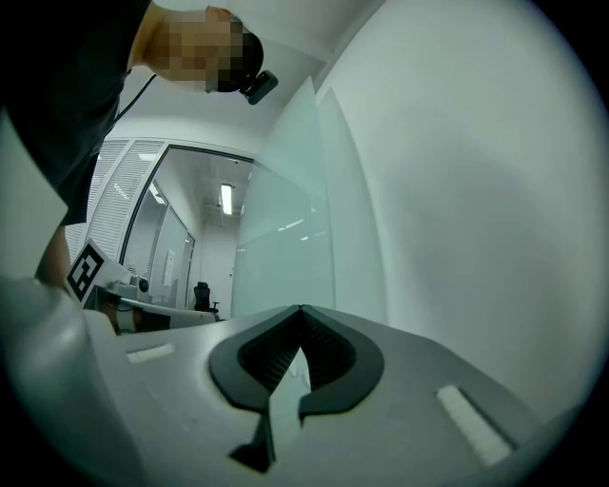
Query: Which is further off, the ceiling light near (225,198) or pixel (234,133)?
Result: ceiling light near (225,198)
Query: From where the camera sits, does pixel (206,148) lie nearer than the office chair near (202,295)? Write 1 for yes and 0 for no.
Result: 1
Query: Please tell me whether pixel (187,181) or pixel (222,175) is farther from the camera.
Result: pixel (222,175)
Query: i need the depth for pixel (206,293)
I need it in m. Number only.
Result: 2.93
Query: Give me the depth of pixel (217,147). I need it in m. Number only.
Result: 0.96
